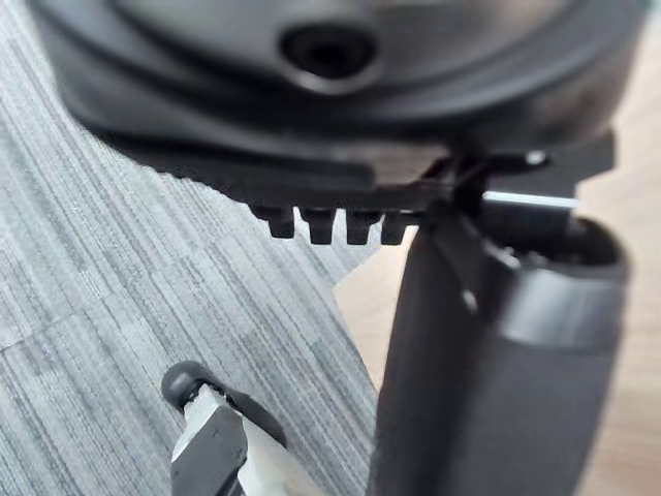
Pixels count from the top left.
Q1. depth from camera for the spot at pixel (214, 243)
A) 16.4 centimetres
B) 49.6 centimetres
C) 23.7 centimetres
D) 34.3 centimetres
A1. B) 49.6 centimetres

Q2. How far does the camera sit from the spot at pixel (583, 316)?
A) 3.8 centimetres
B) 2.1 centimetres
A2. A) 3.8 centimetres

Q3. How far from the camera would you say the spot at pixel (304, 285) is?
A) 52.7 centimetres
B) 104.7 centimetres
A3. A) 52.7 centimetres

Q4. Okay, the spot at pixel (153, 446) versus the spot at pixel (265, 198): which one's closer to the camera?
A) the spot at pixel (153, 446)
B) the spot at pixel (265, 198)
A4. B) the spot at pixel (265, 198)

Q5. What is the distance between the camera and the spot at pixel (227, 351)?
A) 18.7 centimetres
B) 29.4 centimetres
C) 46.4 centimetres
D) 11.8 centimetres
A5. C) 46.4 centimetres

